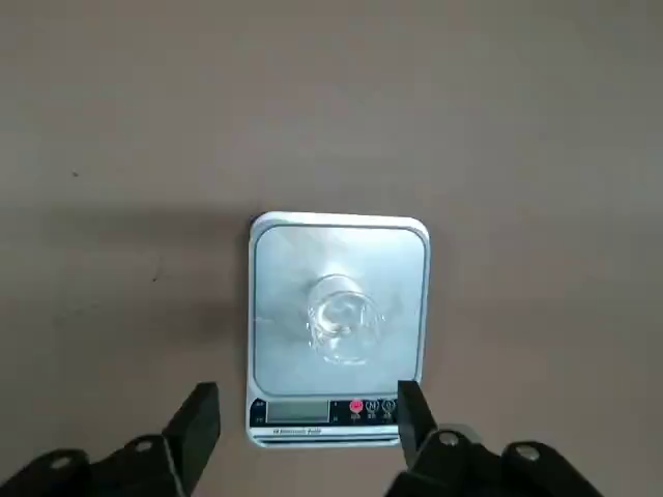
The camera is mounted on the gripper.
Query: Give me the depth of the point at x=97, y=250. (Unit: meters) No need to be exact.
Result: 0.32
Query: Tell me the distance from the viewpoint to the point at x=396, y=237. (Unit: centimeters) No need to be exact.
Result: 31
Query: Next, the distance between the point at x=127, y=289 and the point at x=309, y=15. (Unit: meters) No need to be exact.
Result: 0.27
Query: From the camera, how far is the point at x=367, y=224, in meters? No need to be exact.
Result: 0.31
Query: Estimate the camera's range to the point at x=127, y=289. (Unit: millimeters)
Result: 330
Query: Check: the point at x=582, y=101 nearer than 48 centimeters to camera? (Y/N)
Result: Y
